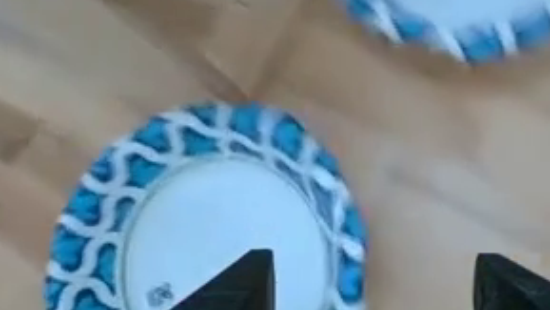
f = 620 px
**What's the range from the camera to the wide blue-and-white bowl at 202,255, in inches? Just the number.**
14.8

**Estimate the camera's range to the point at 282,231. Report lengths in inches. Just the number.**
14.2

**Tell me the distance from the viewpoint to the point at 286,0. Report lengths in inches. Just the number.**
15.9

